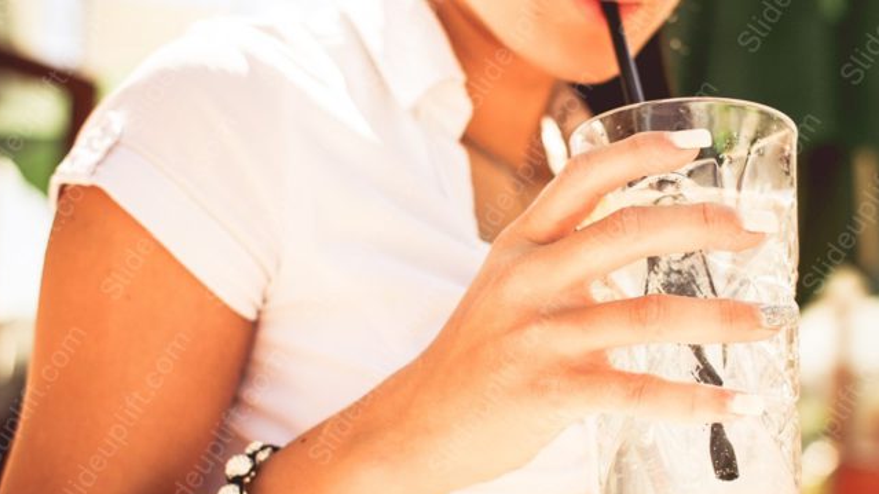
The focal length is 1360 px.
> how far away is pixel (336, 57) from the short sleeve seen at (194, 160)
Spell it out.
Ten centimetres
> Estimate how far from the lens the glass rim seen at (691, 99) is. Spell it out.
Forty-three centimetres
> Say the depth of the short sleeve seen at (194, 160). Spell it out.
Forty-nine centimetres
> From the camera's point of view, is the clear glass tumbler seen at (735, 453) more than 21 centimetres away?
Yes
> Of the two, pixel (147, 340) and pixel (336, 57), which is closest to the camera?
Pixel (147, 340)
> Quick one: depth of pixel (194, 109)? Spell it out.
Fifty centimetres
